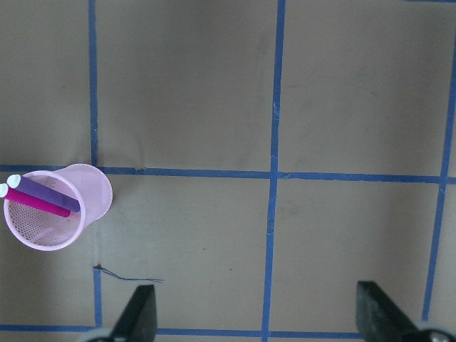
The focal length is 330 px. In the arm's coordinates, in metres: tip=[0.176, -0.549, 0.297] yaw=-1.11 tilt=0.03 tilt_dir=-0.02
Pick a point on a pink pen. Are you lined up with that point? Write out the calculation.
Pink pen: at (10, 194)
Going straight down, the gripper lands at: (235, 195)
Gap right in the picture ≈ -0.236 m
Gap up in the picture ≈ 0.026 m
Picture right, in the arm's axes = (cos(yaw), sin(yaw)) = (cos(-1.11), sin(-1.11)) = (0.445, -0.896)
Picture up, in the arm's axes = (-sin(yaw), cos(yaw)) = (0.896, 0.445)
Move = gap right × picture right + gap up × picture up = -0.236 × (0.445, -0.896) + 0.026 × (0.896, 0.445) = (-0.082, 0.223) m
New position = tip + move = (0.176, -0.549) + (-0.082, 0.223) = (0.094, -0.326) m
Length of the move = √((-0.082)² + 0.223²) = 0.238 m
Lined up (within 0.02 m)? 0.238 ≥ 0.02, so no
